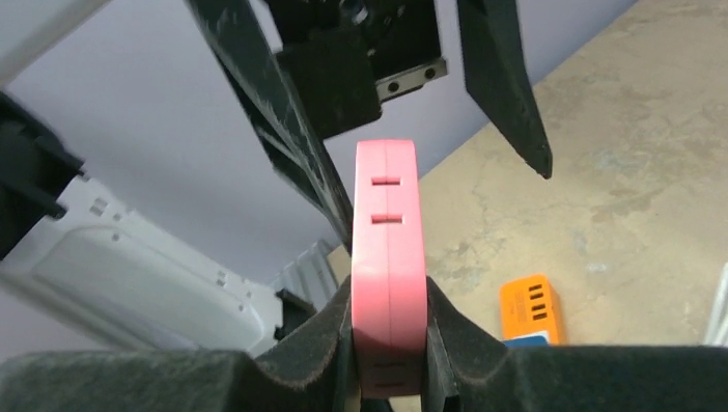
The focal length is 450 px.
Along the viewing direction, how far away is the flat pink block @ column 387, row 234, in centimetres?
I'd estimate 10.4 centimetres.
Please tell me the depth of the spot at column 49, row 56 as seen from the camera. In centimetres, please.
52.3 centimetres from the camera.
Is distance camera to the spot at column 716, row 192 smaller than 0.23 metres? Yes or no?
No
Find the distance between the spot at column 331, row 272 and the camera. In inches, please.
26.5 inches.
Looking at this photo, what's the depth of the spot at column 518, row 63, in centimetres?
It's roughly 17.4 centimetres from the lens.
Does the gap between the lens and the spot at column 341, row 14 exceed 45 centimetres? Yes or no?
No
